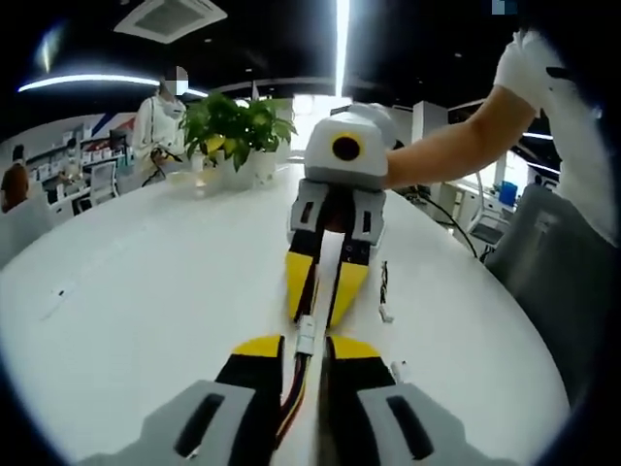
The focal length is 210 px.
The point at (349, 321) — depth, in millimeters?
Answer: 155 mm
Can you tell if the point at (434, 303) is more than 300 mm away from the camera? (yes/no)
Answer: no
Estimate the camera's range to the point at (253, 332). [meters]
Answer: 0.139 m
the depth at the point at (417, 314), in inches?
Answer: 6.3 in
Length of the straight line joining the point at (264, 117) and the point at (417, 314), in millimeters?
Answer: 588 mm
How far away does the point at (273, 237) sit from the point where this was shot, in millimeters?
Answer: 293 mm
